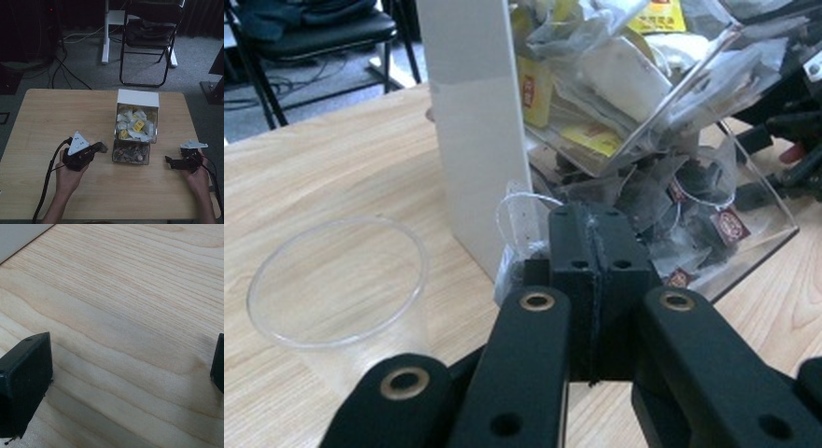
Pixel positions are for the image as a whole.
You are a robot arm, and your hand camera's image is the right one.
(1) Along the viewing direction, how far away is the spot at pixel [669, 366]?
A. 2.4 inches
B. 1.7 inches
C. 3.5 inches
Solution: A
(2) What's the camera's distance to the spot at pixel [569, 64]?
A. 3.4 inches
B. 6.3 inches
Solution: B
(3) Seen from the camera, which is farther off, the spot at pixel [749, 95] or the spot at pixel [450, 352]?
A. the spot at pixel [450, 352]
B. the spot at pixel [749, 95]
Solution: A
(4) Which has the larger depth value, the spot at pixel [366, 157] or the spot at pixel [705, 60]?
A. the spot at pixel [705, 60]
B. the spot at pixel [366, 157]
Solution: B
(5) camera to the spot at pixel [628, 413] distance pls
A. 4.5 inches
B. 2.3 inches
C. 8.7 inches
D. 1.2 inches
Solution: C
